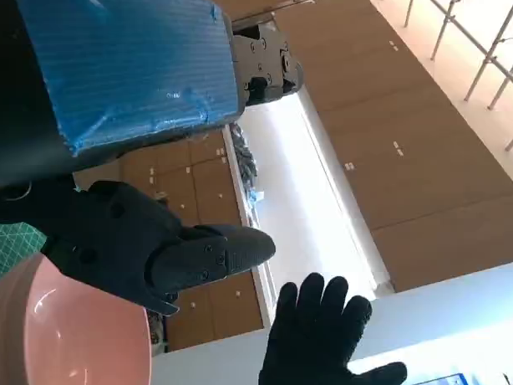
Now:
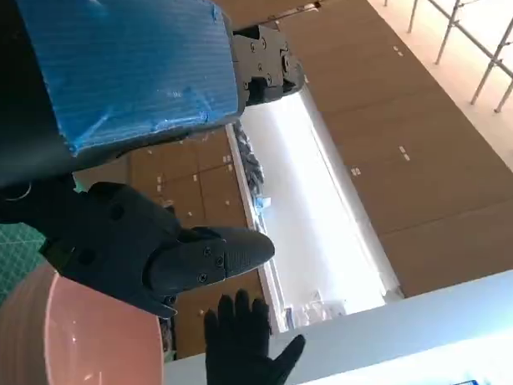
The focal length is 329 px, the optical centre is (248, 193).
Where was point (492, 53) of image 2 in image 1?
[487, 49]
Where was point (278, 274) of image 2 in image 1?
[271, 269]
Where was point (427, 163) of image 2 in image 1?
[420, 159]
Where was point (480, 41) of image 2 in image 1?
[476, 37]
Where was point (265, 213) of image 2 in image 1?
[258, 206]
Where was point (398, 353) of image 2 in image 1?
[387, 347]
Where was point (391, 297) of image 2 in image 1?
[382, 291]
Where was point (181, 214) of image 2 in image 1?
[174, 207]
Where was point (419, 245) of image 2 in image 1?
[411, 240]
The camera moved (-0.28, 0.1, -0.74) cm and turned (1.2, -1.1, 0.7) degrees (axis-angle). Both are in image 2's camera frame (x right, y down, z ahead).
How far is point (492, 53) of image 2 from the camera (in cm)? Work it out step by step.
In image 1: (487, 49)
Lens distortion: small
Corrected for the turn = (487, 49) rotated by (-1.2, 1.1, -0.7) degrees = (493, 52)
Parallax in x = 493 - 492 = 1 px, too small to triangulate
Depth ≈ 269.1 cm
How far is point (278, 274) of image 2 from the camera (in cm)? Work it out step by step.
In image 1: (271, 269)
Lens distortion: small
Corrected for the turn = (271, 269) rotated by (-1.2, 1.1, -0.7) degrees = (278, 276)
Parallax in y = 276 - 274 = 2 px, too small to triangulate
Depth ≈ 216.2 cm
